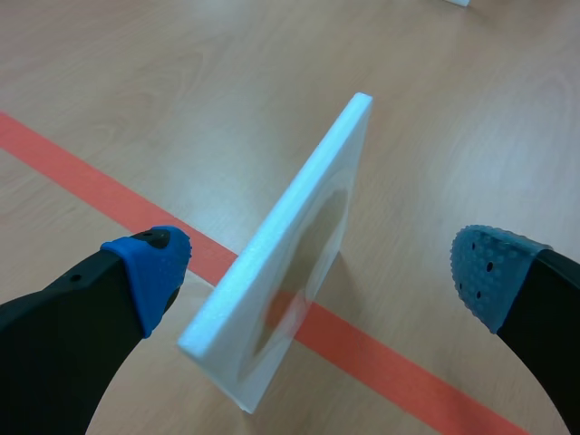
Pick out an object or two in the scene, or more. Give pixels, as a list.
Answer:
- card (313, 236)

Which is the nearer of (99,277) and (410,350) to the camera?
(99,277)

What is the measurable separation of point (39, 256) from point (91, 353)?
13.2 cm

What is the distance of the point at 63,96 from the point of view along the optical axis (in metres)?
0.23

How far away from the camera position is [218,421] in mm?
144

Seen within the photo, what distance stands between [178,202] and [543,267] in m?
0.17

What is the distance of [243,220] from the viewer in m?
0.19

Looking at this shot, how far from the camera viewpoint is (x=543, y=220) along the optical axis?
0.20 metres

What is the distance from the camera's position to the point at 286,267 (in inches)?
3.59

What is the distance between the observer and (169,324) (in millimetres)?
162

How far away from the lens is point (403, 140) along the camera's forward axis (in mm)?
221

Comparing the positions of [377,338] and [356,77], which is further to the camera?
[356,77]

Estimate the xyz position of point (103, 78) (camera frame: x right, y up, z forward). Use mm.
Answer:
(-130, 101, 243)

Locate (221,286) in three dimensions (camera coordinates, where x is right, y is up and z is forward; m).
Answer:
(-0.014, -0.012, 0.069)

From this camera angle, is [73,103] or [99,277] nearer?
[99,277]

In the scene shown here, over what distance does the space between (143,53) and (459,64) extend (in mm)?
231

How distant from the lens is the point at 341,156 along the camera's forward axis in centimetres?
9.5

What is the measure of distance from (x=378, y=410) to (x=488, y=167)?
6.03 inches
